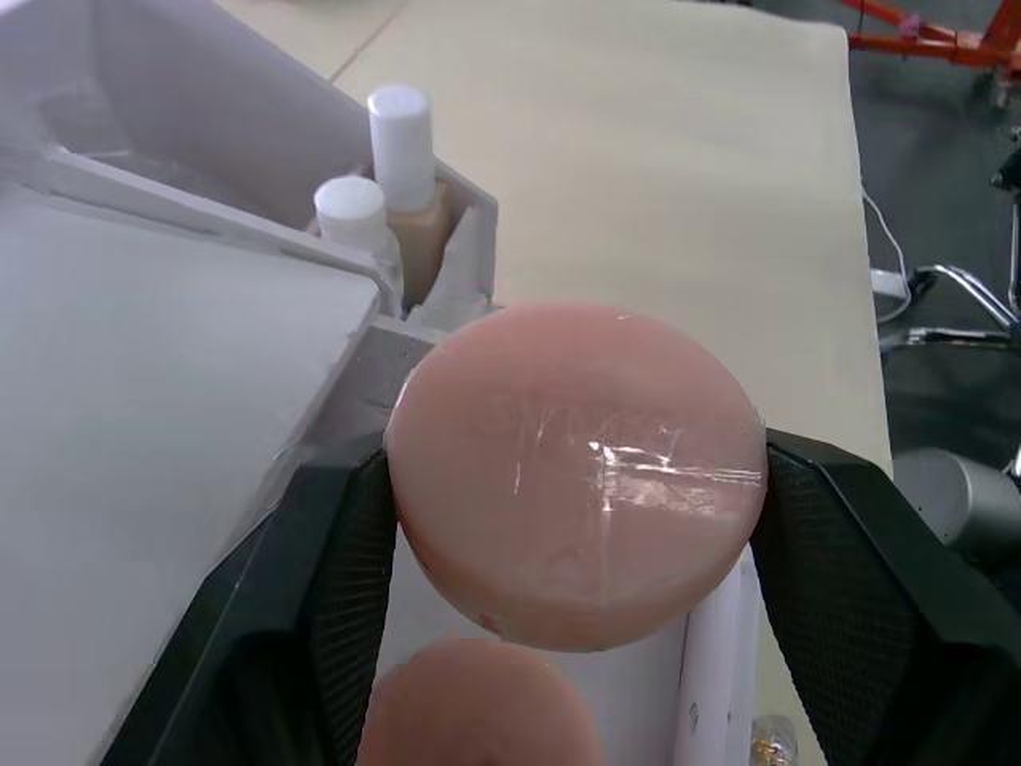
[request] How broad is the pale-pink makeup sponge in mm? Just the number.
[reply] 54
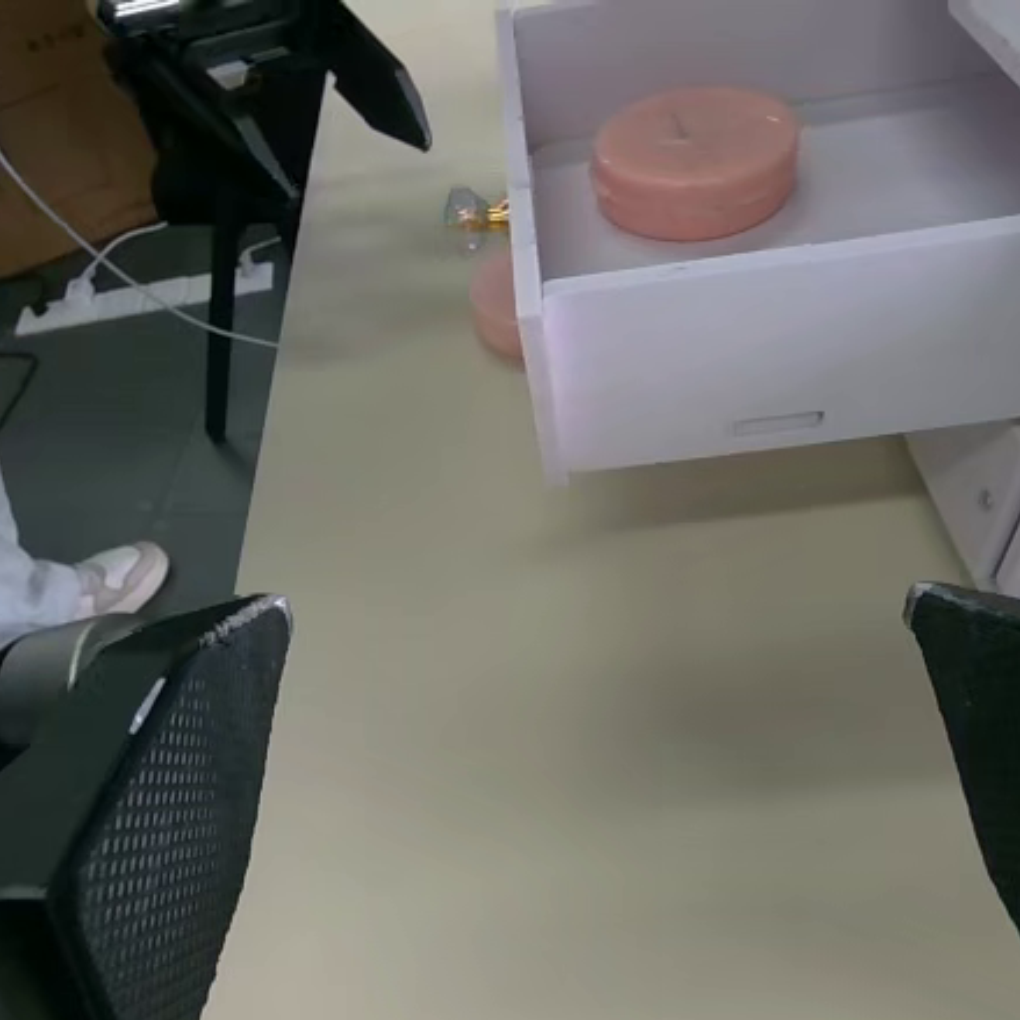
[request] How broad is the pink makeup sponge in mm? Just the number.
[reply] 53
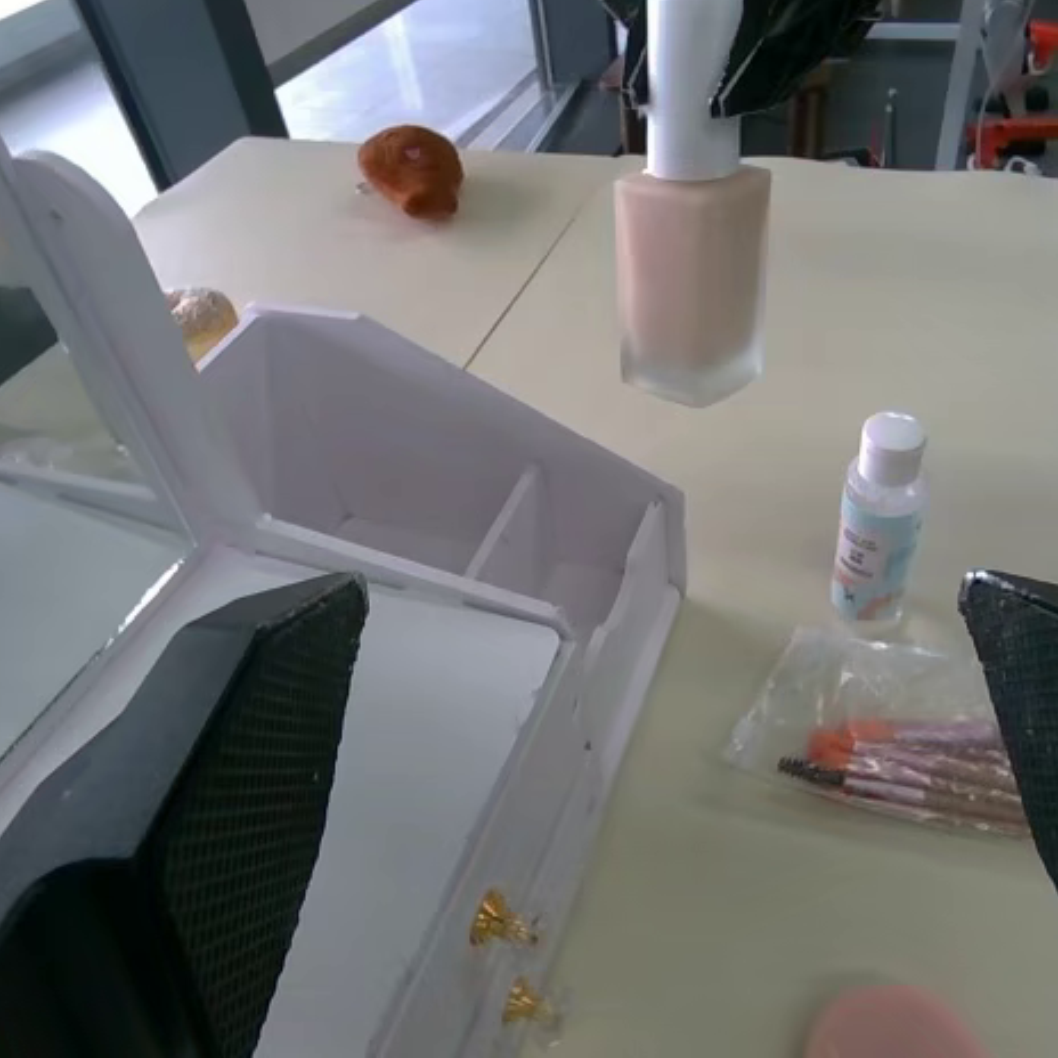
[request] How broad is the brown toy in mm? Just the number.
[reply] 84
